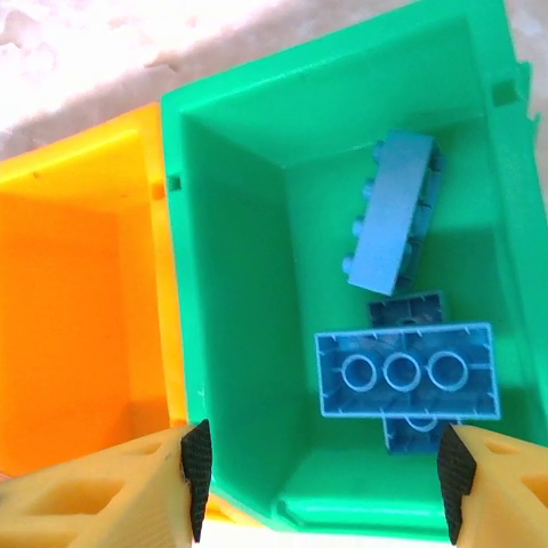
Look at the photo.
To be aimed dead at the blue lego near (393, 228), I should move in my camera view up.
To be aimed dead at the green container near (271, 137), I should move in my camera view up.
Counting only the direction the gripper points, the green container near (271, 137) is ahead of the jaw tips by 13.4 cm.
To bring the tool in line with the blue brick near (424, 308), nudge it right.
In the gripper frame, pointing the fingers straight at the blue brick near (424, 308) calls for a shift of 4.3 cm to the right and 2.1 cm down.
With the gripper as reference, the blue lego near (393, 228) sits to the right.
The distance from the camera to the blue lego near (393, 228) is 17.8 cm.
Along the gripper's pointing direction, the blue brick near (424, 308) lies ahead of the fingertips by 9.5 cm.
